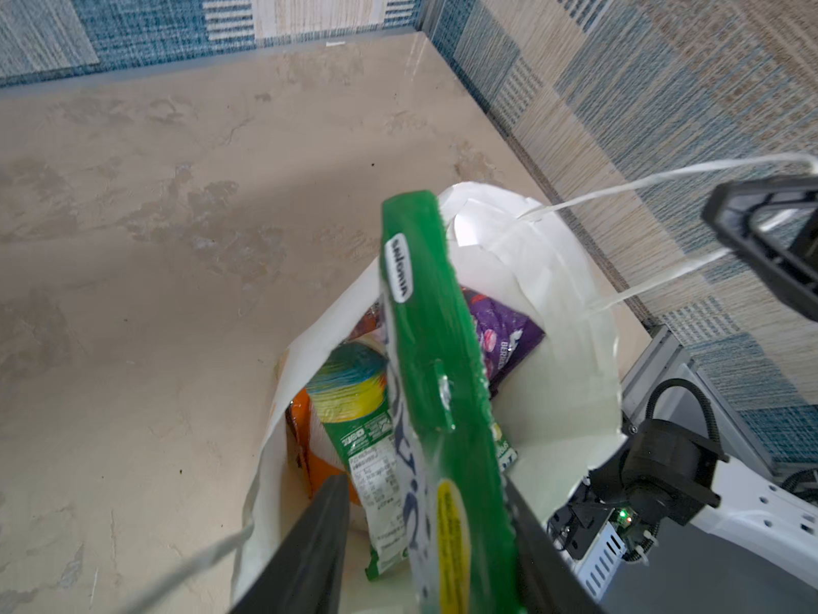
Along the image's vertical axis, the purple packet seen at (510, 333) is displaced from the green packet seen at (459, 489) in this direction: up.
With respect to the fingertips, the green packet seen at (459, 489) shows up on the right side of the frame.
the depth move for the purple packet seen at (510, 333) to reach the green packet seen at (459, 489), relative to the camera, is closer
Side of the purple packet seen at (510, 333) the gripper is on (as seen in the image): left
